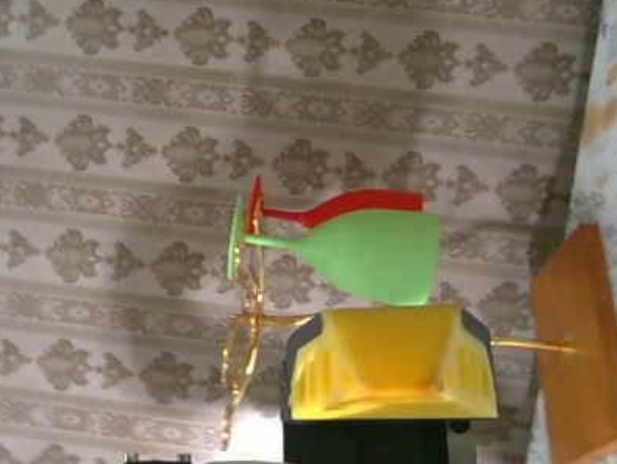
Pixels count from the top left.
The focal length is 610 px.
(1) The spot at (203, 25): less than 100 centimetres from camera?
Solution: yes
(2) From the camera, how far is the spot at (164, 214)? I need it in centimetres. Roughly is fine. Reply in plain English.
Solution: The camera is separated from the spot at (164, 214) by 75 centimetres.
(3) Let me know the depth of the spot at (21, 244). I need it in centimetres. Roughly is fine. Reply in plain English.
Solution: From the lens, the spot at (21, 244) is about 74 centimetres away.
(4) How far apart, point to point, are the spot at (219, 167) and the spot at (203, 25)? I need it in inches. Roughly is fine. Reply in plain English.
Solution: The vector from the spot at (219, 167) to the spot at (203, 25) has a length of 7 inches.
